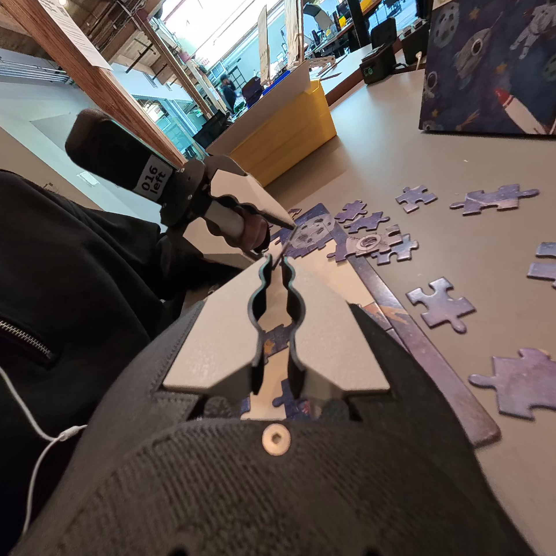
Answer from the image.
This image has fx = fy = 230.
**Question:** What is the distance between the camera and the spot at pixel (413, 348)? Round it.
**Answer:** Around 15 centimetres.

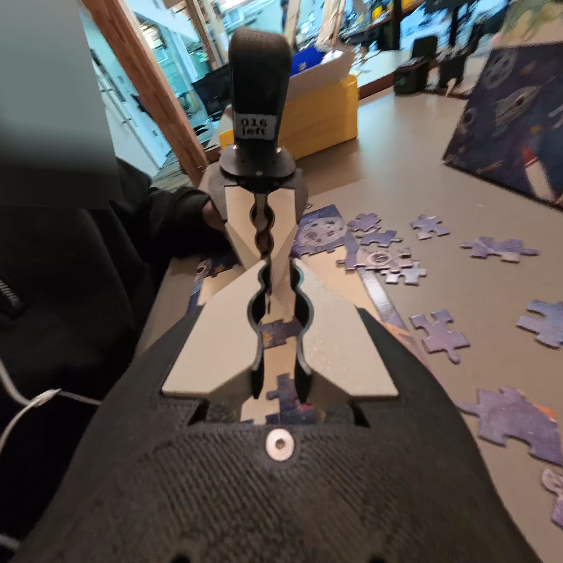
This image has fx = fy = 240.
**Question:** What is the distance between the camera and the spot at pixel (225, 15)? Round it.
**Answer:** Around 490 centimetres.

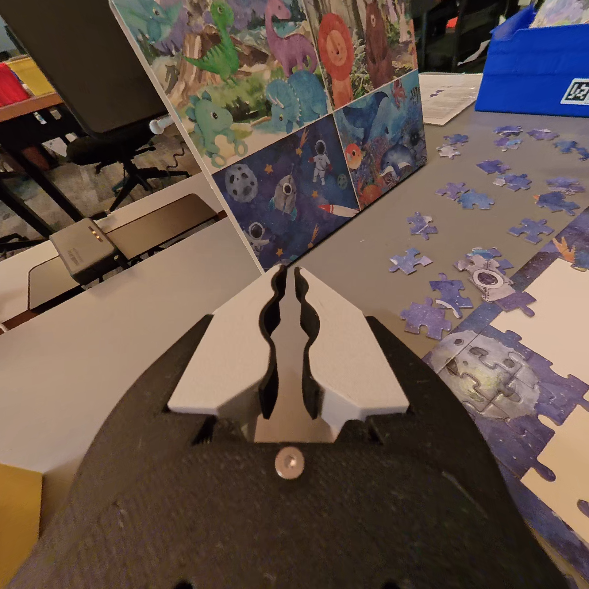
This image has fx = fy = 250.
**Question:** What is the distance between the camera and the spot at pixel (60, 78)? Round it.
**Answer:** Around 17 centimetres.

